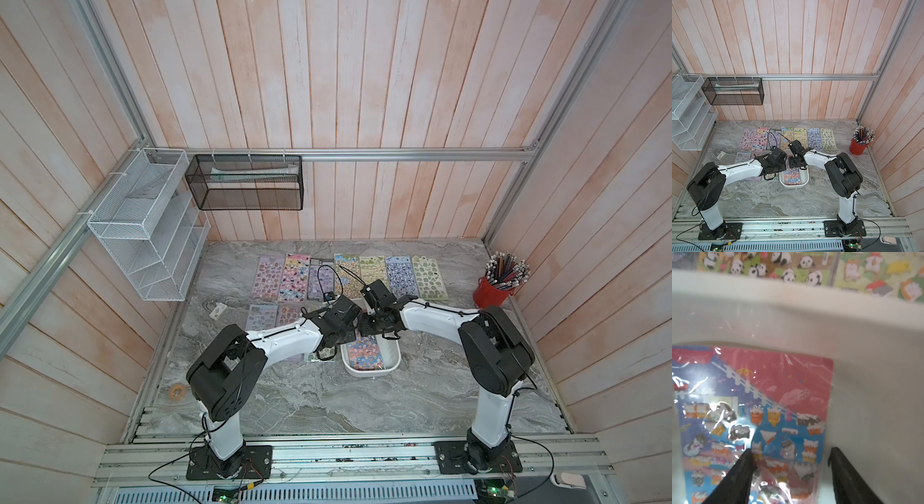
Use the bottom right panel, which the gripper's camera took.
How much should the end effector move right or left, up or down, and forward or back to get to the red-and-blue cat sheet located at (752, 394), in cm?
2.8 to the left / 3.5 up / 1.7 forward

